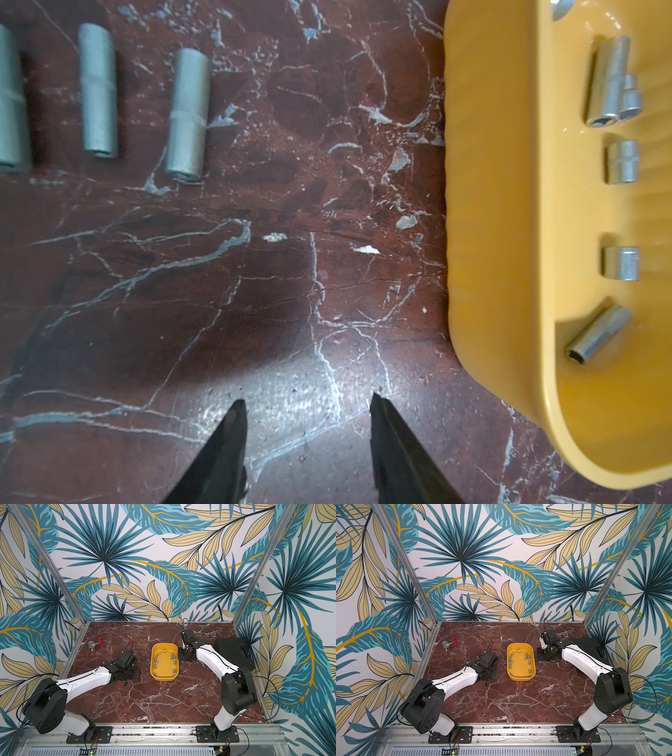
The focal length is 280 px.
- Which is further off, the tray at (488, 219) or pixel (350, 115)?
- pixel (350, 115)
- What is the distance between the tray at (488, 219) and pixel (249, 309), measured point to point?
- 113mm
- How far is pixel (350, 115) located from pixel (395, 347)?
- 120mm
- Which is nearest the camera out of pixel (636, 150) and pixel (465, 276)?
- pixel (465, 276)
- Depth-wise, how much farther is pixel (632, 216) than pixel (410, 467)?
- 136mm
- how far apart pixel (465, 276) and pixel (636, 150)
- 153mm
